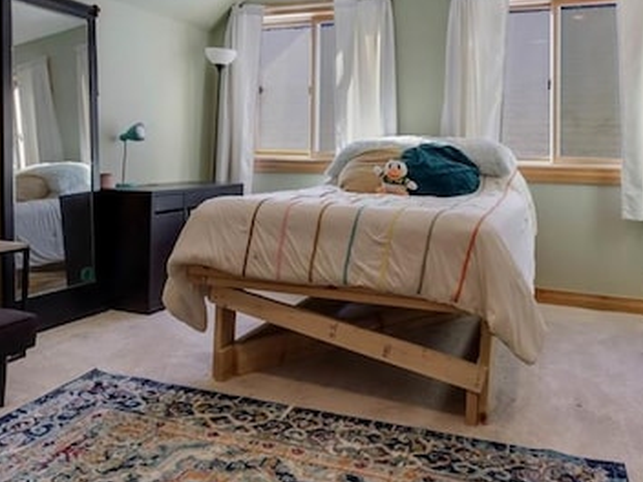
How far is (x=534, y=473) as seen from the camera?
1.97 metres

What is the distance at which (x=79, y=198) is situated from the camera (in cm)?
392

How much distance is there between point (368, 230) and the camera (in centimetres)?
235

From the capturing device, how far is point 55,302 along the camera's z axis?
368 cm

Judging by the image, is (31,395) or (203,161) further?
(203,161)

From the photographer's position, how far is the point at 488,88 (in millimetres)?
4170

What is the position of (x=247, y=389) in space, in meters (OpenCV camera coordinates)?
(-0.33, 0.65, 2.71)

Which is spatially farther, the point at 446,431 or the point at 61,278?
the point at 61,278

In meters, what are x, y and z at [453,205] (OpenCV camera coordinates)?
(0.60, -0.16, 2.66)

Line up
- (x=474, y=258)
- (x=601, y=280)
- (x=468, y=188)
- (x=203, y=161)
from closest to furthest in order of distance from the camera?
1. (x=474, y=258)
2. (x=468, y=188)
3. (x=601, y=280)
4. (x=203, y=161)

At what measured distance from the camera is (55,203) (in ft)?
12.3

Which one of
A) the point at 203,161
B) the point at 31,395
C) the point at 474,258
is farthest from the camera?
the point at 203,161

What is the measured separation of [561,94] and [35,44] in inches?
137

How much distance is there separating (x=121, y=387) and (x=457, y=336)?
5.96ft

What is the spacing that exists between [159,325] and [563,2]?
3.51m

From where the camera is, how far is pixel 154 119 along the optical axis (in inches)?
182

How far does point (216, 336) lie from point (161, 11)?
9.56ft

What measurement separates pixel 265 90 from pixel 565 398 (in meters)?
3.54

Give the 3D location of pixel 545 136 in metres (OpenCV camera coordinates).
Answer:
(1.62, -0.77, 4.22)

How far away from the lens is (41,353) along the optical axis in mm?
3180

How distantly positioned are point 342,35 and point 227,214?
2.53 m

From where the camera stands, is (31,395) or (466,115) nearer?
(31,395)

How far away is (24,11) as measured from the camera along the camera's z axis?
342 cm
